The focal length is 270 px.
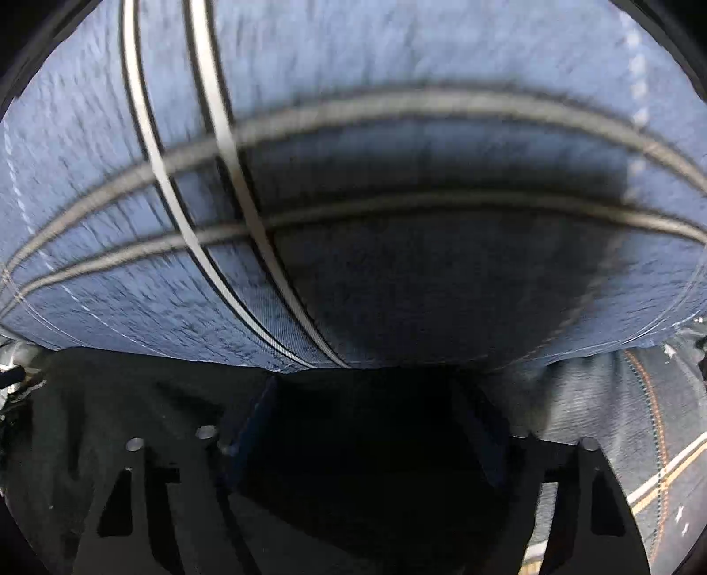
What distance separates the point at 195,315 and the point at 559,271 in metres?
0.118

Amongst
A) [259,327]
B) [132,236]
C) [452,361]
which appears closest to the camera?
[132,236]

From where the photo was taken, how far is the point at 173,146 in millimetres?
36

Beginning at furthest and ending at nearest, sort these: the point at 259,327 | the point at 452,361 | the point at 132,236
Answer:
the point at 452,361, the point at 259,327, the point at 132,236

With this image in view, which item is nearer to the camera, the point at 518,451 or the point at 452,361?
the point at 518,451

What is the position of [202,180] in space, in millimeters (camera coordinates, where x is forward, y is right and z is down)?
(44, -32, -25)

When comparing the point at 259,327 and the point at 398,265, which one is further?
the point at 259,327

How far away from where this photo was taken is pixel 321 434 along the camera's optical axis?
11.7 centimetres

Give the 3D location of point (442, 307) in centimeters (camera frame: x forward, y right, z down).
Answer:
(7.7, 2.4, 0.1)

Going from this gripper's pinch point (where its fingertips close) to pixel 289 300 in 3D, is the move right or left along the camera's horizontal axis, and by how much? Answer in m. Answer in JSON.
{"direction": "left", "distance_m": 0.021}

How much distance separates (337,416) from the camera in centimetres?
12.0

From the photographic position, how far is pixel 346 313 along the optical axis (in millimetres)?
81

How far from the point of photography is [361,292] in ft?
0.237

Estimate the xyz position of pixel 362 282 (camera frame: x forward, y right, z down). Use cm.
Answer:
(6.9, 0.1, -0.5)

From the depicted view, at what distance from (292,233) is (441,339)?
64 mm

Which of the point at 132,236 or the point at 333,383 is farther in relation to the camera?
the point at 333,383

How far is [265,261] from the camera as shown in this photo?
0.064 metres

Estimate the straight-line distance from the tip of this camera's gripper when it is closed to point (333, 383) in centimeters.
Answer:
1.4

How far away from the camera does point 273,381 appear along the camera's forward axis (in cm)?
12.1

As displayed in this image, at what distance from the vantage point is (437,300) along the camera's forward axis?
0.243ft

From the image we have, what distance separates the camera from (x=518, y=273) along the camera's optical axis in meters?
0.062

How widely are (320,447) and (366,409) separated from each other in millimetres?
29

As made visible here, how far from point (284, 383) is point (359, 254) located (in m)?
0.093

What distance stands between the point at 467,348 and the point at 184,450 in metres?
0.109

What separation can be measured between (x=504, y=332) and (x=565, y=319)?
0.084 ft

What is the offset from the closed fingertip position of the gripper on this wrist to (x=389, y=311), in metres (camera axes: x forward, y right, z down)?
(-0.050, 0.008, -0.034)

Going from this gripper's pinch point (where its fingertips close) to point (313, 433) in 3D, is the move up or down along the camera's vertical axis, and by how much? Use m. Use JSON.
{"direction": "down", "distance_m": 0.025}
